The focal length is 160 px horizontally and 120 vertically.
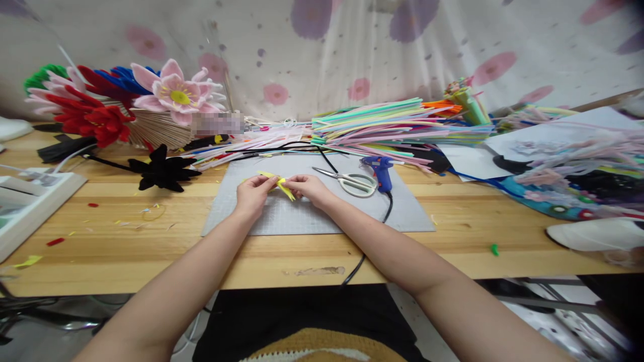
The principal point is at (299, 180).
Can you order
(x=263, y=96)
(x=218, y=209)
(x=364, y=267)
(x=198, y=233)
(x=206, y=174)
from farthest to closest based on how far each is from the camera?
(x=263, y=96)
(x=206, y=174)
(x=218, y=209)
(x=198, y=233)
(x=364, y=267)

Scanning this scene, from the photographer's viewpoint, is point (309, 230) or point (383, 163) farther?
point (383, 163)

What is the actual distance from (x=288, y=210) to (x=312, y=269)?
5.50 inches

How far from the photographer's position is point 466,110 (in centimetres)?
48.2

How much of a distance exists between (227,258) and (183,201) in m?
0.205

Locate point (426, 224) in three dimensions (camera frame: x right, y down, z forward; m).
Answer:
(0.263, 0.120, 0.331)

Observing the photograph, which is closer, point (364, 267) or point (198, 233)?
point (364, 267)

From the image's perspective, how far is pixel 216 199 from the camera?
0.349 metres

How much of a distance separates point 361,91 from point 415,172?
36.6 cm

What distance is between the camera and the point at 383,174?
36.4 centimetres

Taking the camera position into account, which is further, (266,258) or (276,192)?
(276,192)

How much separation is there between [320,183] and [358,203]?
0.400ft

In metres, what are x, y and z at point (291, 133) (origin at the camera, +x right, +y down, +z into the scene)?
(-0.023, -0.206, 0.524)

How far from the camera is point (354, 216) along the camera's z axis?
26.4cm

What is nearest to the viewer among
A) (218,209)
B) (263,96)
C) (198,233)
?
(198,233)

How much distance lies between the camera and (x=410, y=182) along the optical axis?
42.2cm

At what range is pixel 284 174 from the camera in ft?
1.331

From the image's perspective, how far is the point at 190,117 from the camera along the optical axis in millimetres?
320

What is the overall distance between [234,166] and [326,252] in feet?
1.098

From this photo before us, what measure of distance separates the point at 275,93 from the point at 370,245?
57.5 cm

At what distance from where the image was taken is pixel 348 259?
274 millimetres

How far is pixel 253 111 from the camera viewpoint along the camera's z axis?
1.781 feet

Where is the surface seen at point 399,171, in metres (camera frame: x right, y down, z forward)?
(0.279, -0.034, 0.444)
